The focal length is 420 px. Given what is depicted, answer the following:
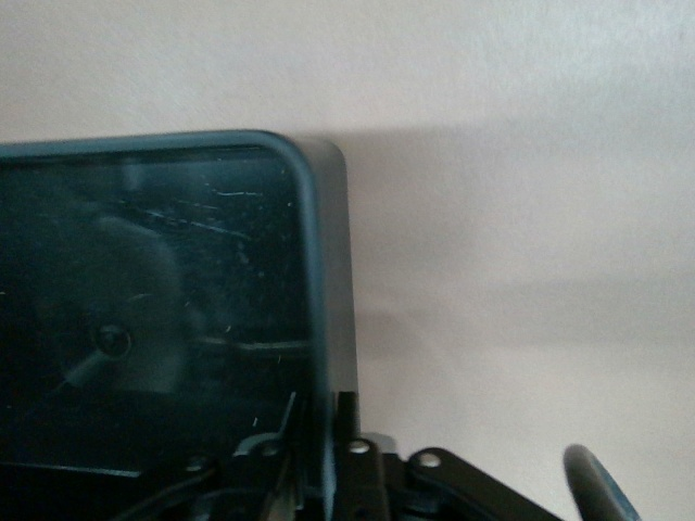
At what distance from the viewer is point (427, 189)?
20.1cm

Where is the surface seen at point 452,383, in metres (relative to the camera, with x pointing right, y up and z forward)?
(0.057, -0.068, 0.236)

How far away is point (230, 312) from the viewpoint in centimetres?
22.3

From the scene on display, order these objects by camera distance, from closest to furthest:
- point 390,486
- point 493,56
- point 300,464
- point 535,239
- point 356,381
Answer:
point 390,486 < point 300,464 < point 493,56 < point 535,239 < point 356,381

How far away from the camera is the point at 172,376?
9.52 inches

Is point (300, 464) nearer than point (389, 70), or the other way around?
point (300, 464)

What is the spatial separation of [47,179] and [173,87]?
82 millimetres

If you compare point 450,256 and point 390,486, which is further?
point 450,256

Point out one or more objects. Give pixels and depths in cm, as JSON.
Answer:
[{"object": "box wall", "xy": [327, 327], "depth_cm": 13.0}]

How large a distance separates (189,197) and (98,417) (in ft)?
0.531

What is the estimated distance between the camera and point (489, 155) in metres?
0.192

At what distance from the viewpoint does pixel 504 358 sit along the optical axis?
0.226 meters

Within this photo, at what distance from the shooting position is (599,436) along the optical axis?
23.5cm

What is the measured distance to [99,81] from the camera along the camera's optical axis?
0.669ft

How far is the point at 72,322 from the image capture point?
246mm

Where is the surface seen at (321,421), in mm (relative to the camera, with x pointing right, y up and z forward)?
(-9, -51, 135)

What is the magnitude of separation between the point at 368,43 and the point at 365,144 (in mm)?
43

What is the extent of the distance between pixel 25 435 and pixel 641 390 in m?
0.368
